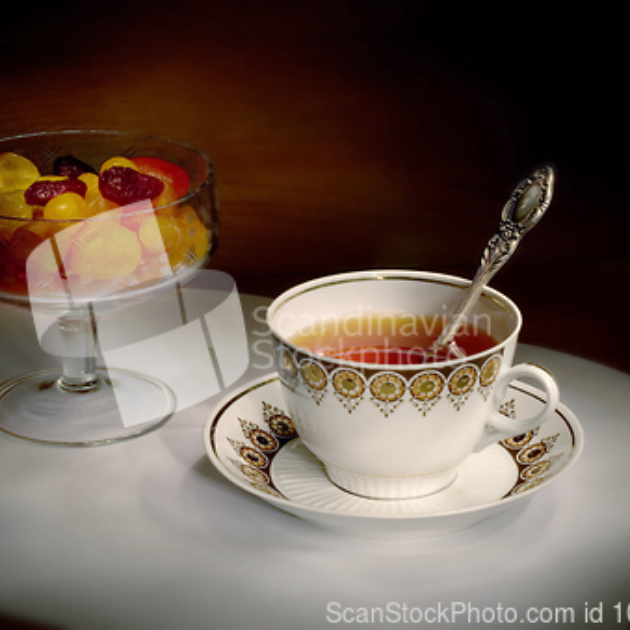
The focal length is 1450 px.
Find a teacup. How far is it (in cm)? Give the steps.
Pixel: (398, 398)
Edges: (275, 354), (547, 417)
Span in pixels = sqrt((547 - 275)^2 + (417 - 354)^2) = 279 px
Physical span: about 10.2 cm
Distance = focal length * physical span / span in pixels = 1450 * 10.2 / 279 = 53.0 cm
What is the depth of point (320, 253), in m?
0.856
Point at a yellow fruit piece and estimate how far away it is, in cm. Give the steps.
Pixel: (105, 251)
Edges: (71, 257), (142, 248)
Span in pixels = sqrt((142 - 71)^2 + (257 - 248)^2) = 72 px
Physical span: about 2.9 cm
Distance = focal length * physical span / span in pixels = 1450 * 2.9 / 72 = 58.4 cm
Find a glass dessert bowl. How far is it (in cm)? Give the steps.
Pixel: (75, 261)
Edges: (71, 131), (78, 443)
Span in pixels = sqrt((78 - 71)^2 + (443 - 131)^2) = 312 px
Physical span: about 13.2 cm
Distance = focal length * physical span / span in pixels = 1450 * 13.2 / 312 = 61.3 cm
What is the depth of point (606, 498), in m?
0.560
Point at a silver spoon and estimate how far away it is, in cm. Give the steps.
Pixel: (500, 248)
Edges: (437, 352), (549, 168)
Span in pixels = sqrt((549 - 437)^2 + (352 - 168)^2) = 215 px
Physical span: about 8.4 cm
Distance = focal length * physical span / span in pixels = 1450 * 8.4 / 215 = 56.7 cm
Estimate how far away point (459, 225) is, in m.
0.848
